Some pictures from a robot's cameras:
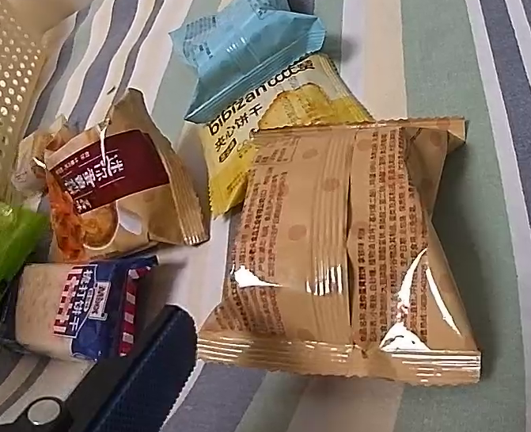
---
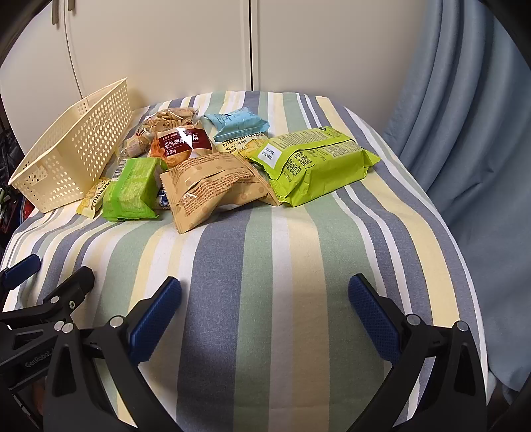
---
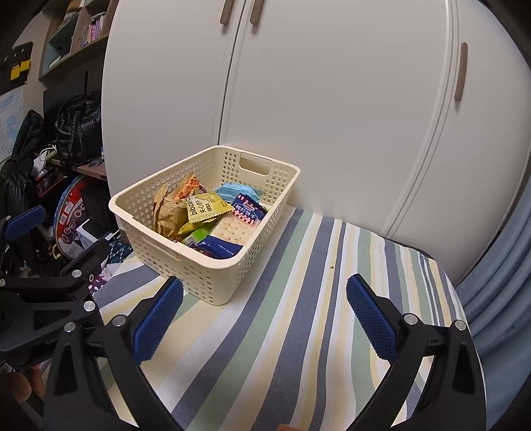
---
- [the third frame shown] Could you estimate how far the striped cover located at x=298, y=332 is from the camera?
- 22.9 centimeters
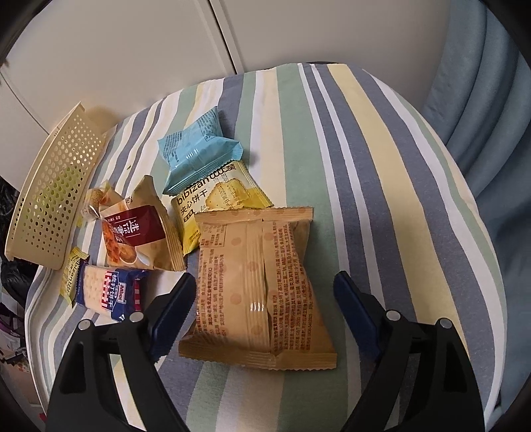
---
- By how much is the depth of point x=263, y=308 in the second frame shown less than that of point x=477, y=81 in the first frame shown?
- 7.6 centimeters
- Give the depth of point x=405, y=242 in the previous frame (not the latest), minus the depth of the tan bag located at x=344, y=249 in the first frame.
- 31.1 centimeters
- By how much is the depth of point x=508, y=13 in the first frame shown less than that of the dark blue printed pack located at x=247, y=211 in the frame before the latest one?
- 8.3 centimeters
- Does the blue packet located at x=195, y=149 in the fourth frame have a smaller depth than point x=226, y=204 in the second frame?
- yes
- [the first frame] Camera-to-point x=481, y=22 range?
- 19.3 centimeters
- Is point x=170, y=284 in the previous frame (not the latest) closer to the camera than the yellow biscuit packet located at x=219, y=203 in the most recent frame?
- yes
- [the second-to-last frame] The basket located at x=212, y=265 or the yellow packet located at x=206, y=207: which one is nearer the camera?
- the basket
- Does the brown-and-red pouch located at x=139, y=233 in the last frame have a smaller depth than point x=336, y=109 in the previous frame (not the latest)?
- yes
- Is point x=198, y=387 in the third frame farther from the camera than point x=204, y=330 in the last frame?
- yes
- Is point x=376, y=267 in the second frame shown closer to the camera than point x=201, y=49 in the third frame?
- yes
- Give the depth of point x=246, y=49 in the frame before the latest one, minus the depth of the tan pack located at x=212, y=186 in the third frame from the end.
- 13.3 centimeters
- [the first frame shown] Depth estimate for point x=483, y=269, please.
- 14.2 centimeters
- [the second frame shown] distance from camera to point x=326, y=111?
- 35.1 centimeters
